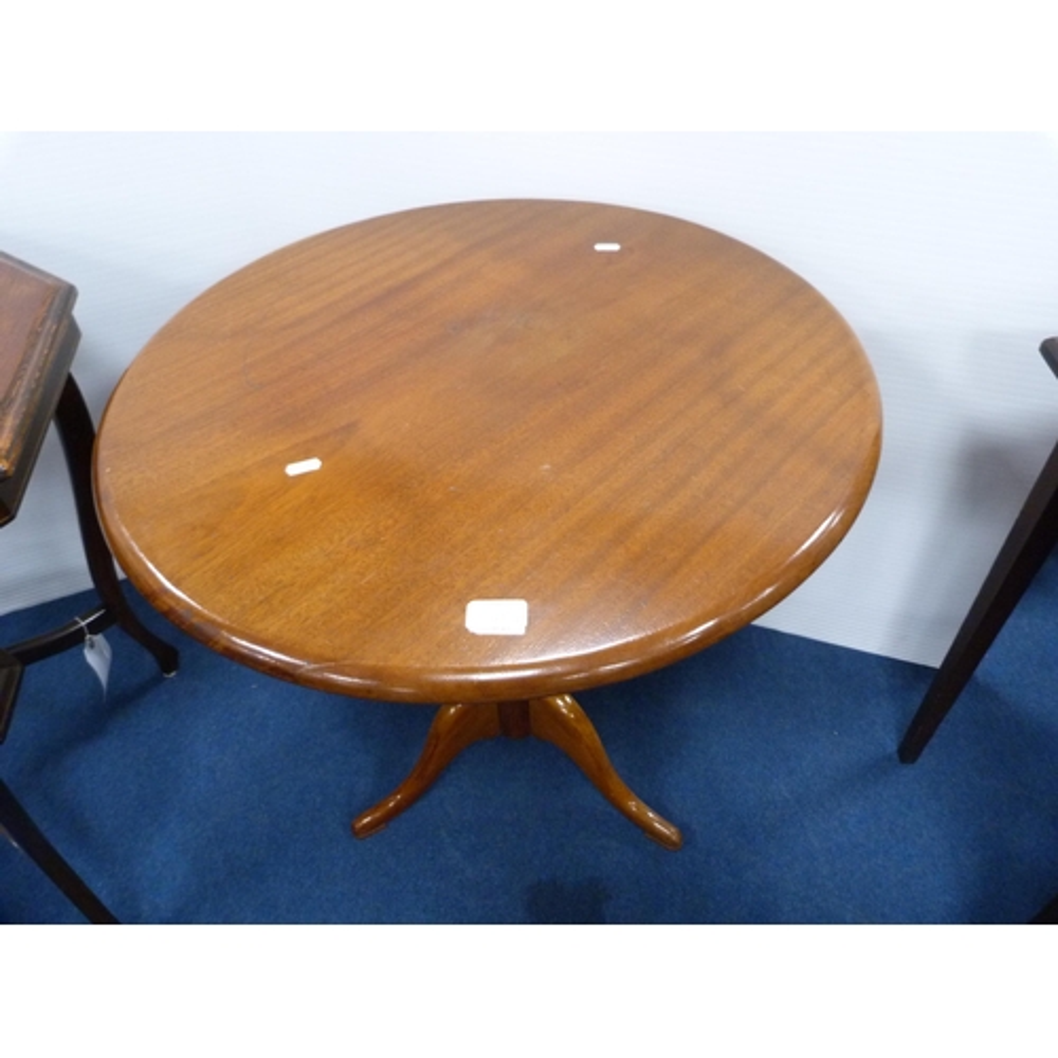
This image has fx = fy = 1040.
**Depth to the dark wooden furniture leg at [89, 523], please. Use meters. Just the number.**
1.258

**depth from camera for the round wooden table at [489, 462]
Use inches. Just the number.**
34.7

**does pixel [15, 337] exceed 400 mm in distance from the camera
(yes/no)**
yes

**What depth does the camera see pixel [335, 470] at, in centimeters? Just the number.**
87.5

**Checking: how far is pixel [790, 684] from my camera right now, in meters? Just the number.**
1.412

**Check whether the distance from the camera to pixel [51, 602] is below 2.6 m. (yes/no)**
yes

